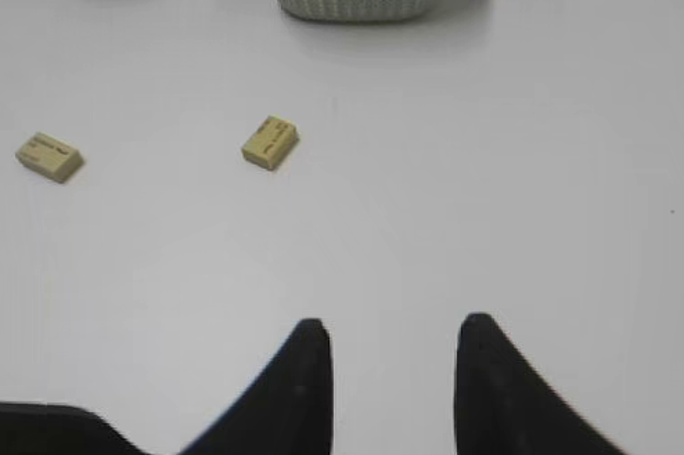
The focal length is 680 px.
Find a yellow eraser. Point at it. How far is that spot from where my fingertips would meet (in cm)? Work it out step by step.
Where the fingertips would meet: at (398, 370), depth ≈ 12.1 cm
Yellow eraser: at (43, 155), depth ≈ 40.9 cm
Ahead = object depth − fingertip depth = 40.9 − 12.1 = 28.8 cm
Right of the fingertips ≈ -21.4 cm
Down from the fingertips ≈ -6.9 cm
Straight-line distance = √(ahead² + right² + down²) = √(28.8² + (-21.4)² + (-6.9)²) = 36.5 cm
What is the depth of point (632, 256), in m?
0.385
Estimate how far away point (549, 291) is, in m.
0.372
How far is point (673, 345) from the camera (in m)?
0.356
